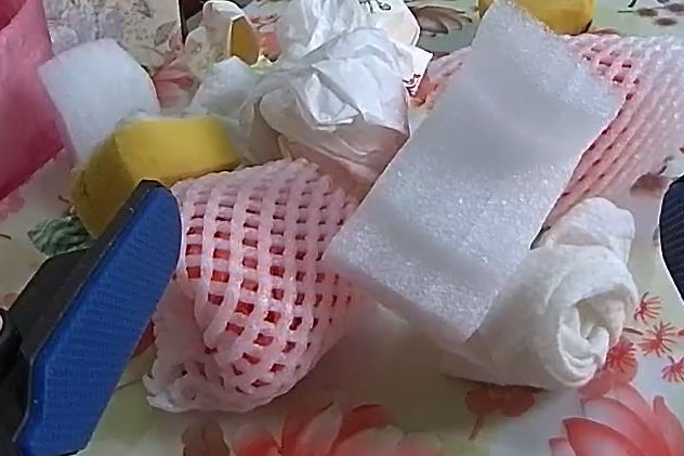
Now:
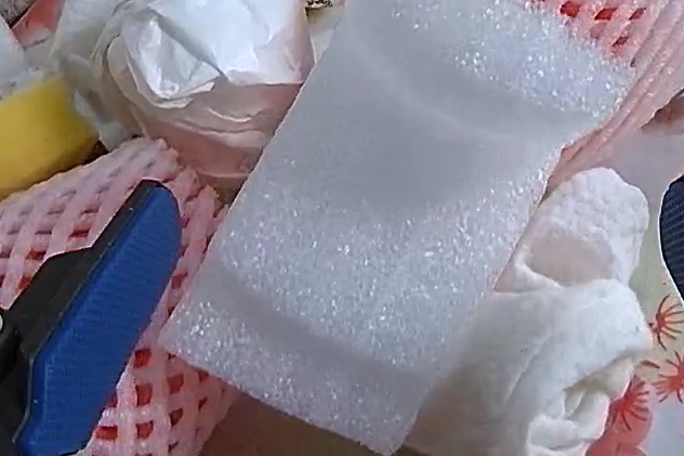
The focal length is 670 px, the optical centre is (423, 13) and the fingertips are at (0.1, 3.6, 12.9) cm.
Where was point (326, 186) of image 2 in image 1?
[448, 157]
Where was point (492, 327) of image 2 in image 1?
[533, 264]
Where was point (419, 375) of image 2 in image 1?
[495, 274]
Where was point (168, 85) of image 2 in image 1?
[323, 116]
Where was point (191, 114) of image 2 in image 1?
[329, 142]
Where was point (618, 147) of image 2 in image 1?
[613, 193]
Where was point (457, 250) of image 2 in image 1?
[521, 202]
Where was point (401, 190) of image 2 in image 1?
[491, 163]
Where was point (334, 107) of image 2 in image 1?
[454, 118]
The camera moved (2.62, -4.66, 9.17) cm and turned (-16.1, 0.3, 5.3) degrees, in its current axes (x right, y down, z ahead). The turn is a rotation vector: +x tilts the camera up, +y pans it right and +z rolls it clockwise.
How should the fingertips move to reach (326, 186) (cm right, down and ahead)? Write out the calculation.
Same point in image 1: (448, 157)
Lens distortion: small
Without the rotation = (448, 157) rotated by (16.1, -0.3, -5.3) degrees = (448, -36)
Disparity in y = -36 - 186 = -222 px
Pixels from centre = -36 - 13 = -49 px
Depth = (focal length × move down - pixels from centre × move ahead) / disparity = (670 × (-4.66) - (-49) × 9.17) / (-222) = (-3122.2 - (-449.33)) / (-222) = -2672.87 / (-222) = 12.0 cm
Right of the camera = (x - centre x) × depth / focal length = (326 - 423) × 12.0 / 670 = -1.7 cm
Down from the camera = (y - centre y) × depth / focal length = (186 - 13) × 12.0 / 670 = 3.1 cm
From the fingertips = (right, down, depth) - fingertips = (-1.7, 3.1, 12.0) - (0.1, 3.6, 12.9) = (-1.8, -0.5, -0.9) cm
Would closing now pinch that exact spot? yes
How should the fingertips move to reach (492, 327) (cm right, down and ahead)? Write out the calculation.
Same point in image 1: (533, 264)
Lens distortion: large, but it has little effect on this depth
Without the rotation = (533, 264) rotated by (16.1, -0.3, -5.3) degrees = (536, 55)
Disparity in y = 55 - 327 = -272 px
Pixels from centre = 55 - 13 = 42 px
Depth = (focal length × move down - pixels from centre × move ahead) / disparity = (670 × (-4.66) - 42 × 9.17) / (-272) = (-3122.2 - 385.14) / (-272) = -3507.34 / (-272) = 12.9 cm
Right of the camera ≈ 1.5 cm
Down from the camera ≈ 6.6 cm
From the fingertips = (right, down, depth) - fingertips = (1.5, 6.6, 12.9) - (0.1, 3.6, 12.9) = (1.4, 3.0, 0.0) cm
Would closing now pinch that exact spot? no
